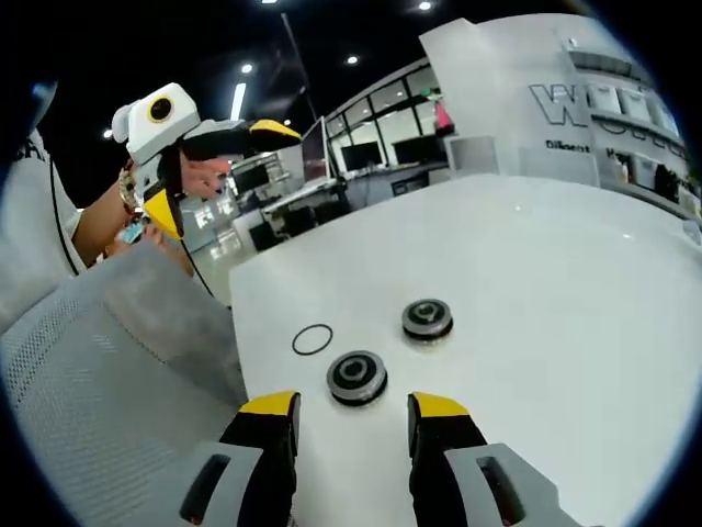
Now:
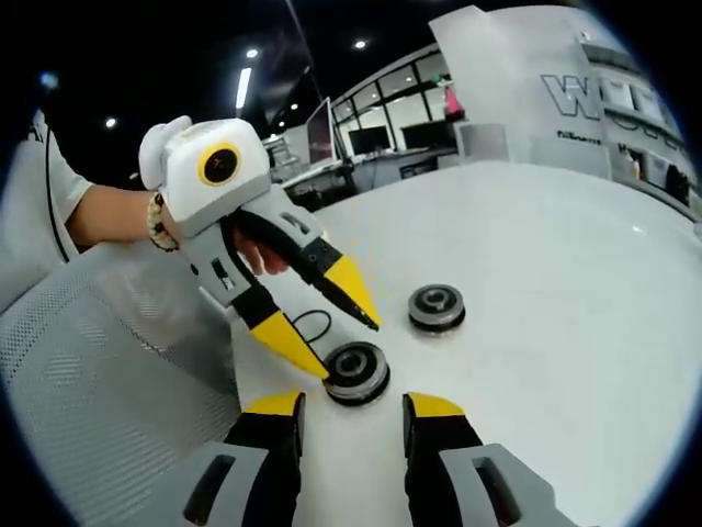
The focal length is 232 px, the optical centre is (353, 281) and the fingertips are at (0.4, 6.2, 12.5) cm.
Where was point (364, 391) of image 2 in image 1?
[365, 392]
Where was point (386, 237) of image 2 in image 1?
[380, 254]
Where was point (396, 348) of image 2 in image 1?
[392, 356]
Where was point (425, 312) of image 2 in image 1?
[417, 323]
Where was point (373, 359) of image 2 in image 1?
[373, 365]
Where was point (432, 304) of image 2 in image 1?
[423, 316]
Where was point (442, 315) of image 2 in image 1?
[432, 326]
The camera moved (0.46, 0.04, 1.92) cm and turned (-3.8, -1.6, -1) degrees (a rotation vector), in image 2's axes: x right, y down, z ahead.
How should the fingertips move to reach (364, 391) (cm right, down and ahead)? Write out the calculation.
Match in image 1: (365, 392)
Lens distortion: too large to triangulate
Depth by eye ≈ 11.9 cm
Right of the camera ≈ 0.6 cm
Down from the camera ≈ 6.1 cm
From the fingertips = (right, down, depth) − fingertips = (0.6, 6.1, 11.9) − (0.4, 6.2, 12.5) = (0.2, -0.1, -0.6) cm
Between the fingers? yes
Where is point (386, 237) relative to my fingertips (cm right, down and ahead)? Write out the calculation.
Match in image 1: (380, 254)
Lens distortion: small
Corrected for the turn = (380, 254) rotated by (3.8, 1.6, 1) degrees = (388, 239)
Shift in x = 388 − 386 = 2 px, too small to triangulate
Depth by eye ≈ 33.3 cm
Right of the camera = (x − centre x) × depth ÷ focal length = (386 − 353) × 33.3 ÷ 232 = 4.7 cm
Down from the camera = (y − centre y) × depth ÷ focal length = (237 − 281) × 33.3 ÷ 232 = -6.3 cm
From the fingertips = (right, down, depth) − fingertips = (4.7, -6.3, 33.3) − (0.4, 6.2, 12.5) = (4.3, -12.5, 20.8) cm
Between the fingers? no
